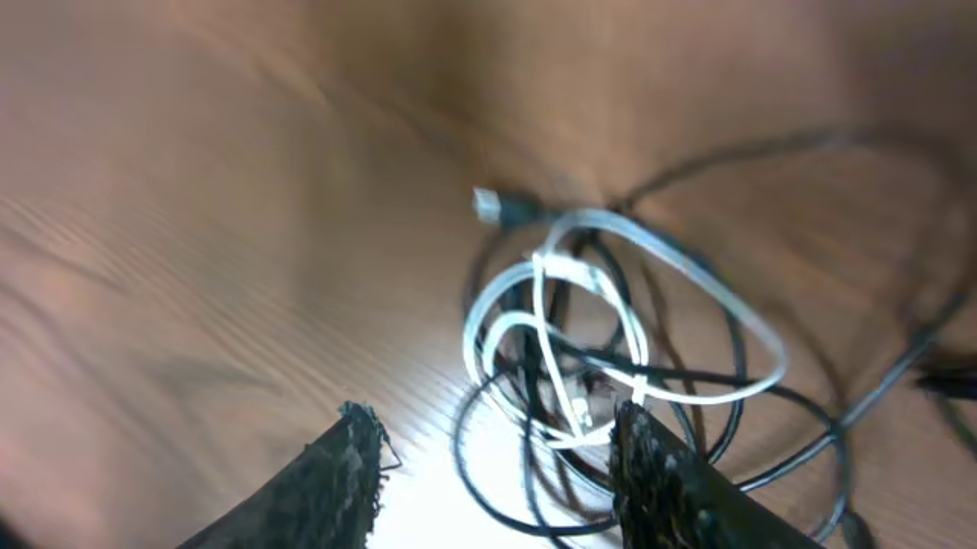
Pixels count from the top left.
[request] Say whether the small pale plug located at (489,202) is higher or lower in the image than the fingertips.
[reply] Higher.
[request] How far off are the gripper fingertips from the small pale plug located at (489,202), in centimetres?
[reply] 20.4 centimetres.
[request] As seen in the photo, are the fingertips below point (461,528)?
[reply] No.
